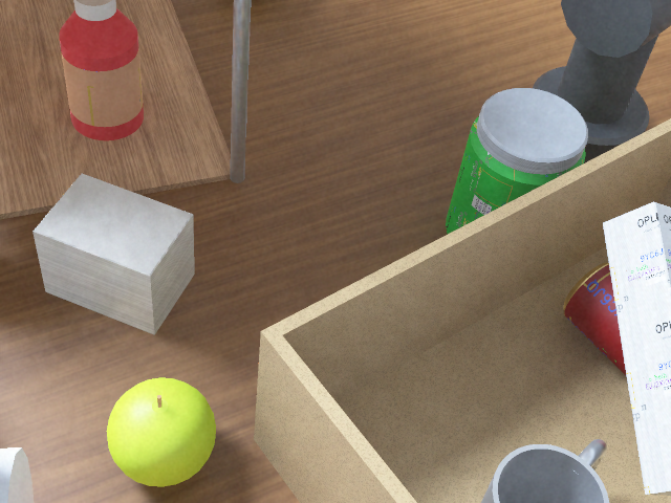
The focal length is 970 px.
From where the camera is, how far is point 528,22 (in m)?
0.946

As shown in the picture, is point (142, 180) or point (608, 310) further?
point (142, 180)

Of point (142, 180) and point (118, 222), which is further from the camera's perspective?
point (142, 180)

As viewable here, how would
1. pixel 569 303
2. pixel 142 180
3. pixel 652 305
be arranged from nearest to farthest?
pixel 652 305 → pixel 569 303 → pixel 142 180

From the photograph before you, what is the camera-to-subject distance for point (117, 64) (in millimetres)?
724

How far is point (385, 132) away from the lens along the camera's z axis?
0.823 m

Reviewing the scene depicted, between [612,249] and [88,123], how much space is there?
417 millimetres

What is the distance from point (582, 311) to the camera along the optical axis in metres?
0.670

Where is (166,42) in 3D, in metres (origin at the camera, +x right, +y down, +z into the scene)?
(-0.151, -0.187, 0.863)

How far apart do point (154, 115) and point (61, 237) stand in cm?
20.2

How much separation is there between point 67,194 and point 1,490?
0.914 feet

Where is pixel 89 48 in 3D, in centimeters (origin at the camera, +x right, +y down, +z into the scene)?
(-18.1, -14.9, 71.1)

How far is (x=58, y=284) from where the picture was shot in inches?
26.23

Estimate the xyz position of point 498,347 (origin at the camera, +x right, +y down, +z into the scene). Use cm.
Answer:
(11.6, 6.8, 68.4)

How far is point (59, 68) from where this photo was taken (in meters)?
0.827

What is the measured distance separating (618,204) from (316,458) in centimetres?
31.6

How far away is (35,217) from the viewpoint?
0.724 m

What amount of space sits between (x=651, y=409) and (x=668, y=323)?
0.050 meters

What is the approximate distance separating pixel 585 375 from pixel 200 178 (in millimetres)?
327

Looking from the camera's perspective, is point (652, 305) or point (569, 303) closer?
point (652, 305)

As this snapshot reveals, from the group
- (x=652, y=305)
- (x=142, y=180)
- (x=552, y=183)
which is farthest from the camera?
(x=142, y=180)

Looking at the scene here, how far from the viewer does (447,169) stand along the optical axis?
801 millimetres

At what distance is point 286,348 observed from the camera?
20.67 inches
